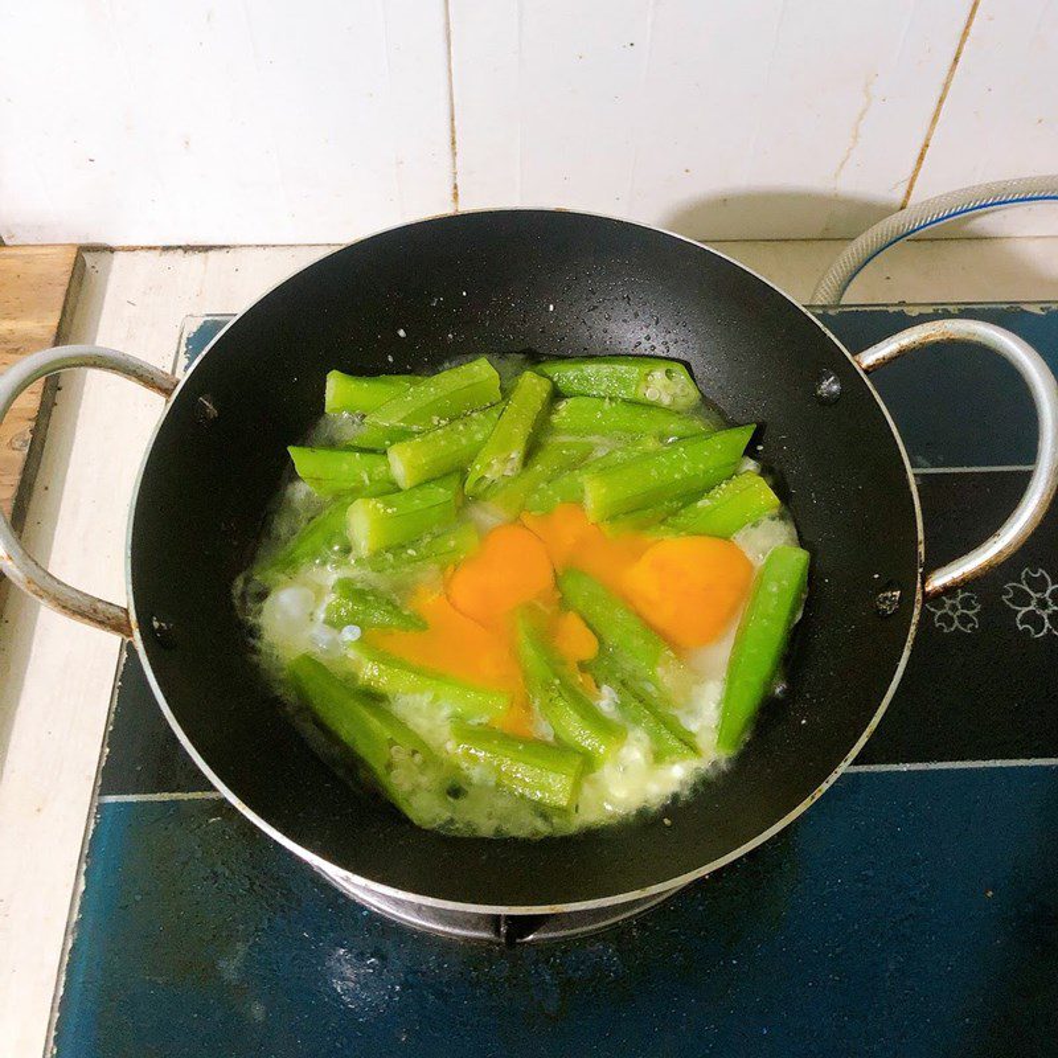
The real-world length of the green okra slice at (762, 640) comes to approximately 8 centimetres.
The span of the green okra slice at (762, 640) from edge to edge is 2 centimetres.
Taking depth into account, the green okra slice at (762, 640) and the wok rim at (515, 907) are 14 centimetres apart.
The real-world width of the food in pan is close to 21 centimetres.
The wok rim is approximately 24 centimetres in width.
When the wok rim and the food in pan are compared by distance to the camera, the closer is the wok rim.
